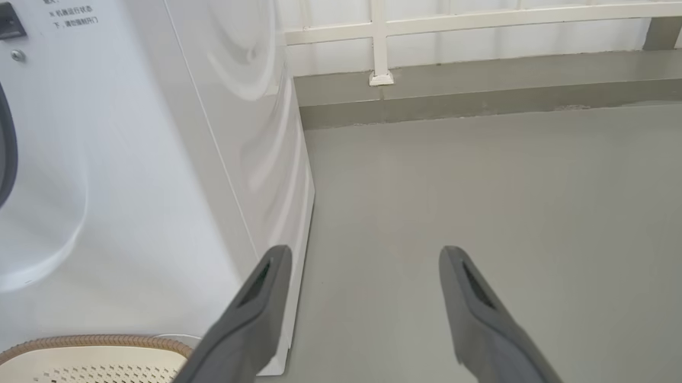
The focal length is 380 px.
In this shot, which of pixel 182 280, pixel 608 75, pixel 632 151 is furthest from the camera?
pixel 608 75

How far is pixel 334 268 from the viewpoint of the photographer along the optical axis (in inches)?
26.88

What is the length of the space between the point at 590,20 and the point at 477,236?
0.858 m

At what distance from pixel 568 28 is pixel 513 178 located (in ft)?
2.402

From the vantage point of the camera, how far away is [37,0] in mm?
234

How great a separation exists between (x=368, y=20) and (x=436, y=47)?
0.837 ft

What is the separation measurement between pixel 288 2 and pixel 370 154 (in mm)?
560

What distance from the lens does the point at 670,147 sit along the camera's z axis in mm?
863

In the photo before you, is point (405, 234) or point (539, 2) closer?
point (405, 234)

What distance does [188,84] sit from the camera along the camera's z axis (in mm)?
304

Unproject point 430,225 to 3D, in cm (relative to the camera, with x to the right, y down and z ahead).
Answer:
(17.9, 6.8, 74.8)

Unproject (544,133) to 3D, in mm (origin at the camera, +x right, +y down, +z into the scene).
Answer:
(535, -153, 986)

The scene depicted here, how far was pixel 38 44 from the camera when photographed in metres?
0.267

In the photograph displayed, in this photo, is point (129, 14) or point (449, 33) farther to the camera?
point (449, 33)

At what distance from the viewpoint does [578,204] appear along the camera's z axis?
743mm

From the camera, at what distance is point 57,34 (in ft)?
0.803

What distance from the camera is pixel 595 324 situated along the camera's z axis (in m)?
0.521
